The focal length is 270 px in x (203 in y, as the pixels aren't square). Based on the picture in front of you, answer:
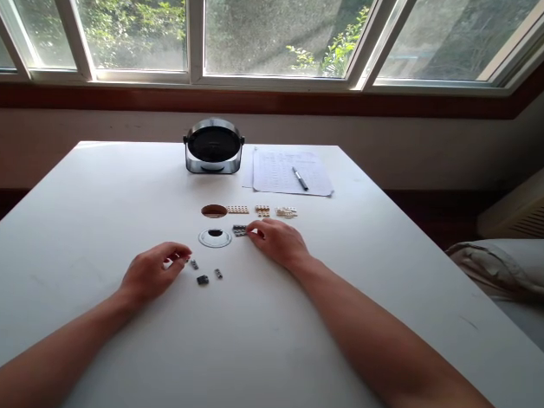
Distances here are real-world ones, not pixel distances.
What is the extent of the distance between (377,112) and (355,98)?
0.251 meters

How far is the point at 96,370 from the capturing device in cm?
29.9

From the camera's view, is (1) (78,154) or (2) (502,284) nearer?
(1) (78,154)

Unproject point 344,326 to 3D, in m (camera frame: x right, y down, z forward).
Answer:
(0.092, 0.218, 0.392)

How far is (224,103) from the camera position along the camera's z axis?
1452 mm

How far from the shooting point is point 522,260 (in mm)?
1062

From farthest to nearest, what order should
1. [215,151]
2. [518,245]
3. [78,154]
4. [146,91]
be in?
[146,91], [518,245], [78,154], [215,151]

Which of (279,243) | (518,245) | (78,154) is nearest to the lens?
(279,243)

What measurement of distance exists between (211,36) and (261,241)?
1120mm

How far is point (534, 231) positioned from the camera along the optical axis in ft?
5.994

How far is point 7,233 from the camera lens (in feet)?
1.494

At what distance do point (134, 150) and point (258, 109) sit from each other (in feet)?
3.295

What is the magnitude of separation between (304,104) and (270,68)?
444 millimetres

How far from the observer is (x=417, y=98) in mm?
1568

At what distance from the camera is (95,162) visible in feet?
2.424

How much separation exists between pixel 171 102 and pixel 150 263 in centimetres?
133.2

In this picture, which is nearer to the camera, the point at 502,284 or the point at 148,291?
the point at 148,291

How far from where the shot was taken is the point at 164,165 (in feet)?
2.562

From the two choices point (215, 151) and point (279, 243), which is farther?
point (215, 151)

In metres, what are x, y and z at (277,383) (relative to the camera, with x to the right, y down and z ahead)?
(0.004, 0.298, 0.346)

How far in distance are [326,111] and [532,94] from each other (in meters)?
0.940

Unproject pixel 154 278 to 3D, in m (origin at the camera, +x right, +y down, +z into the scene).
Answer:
(-0.175, 0.147, 0.374)

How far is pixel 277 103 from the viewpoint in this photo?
5.109 feet
